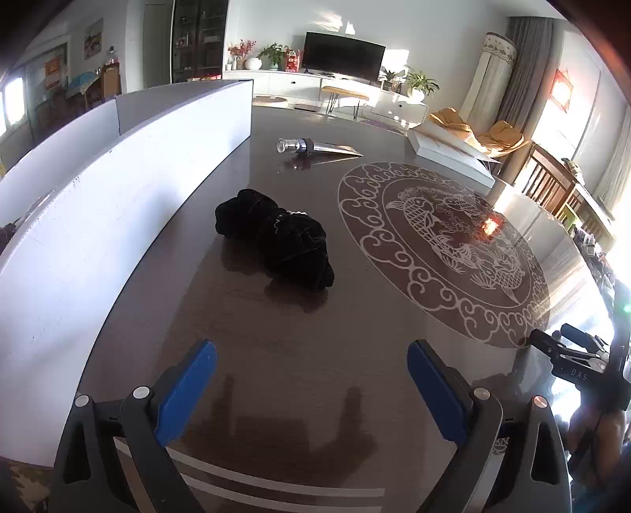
How far is it from the point at x=265, y=449 over to the point at x=398, y=75? [inches] Number only.
Answer: 123.8
In this picture, how far from the camera is the point at x=257, y=185? [inches] Number only.
Answer: 10.0
How much farther from the viewer is the point at x=315, y=126 than the point at x=368, y=189? [inches] Number only.
Answer: 5.1
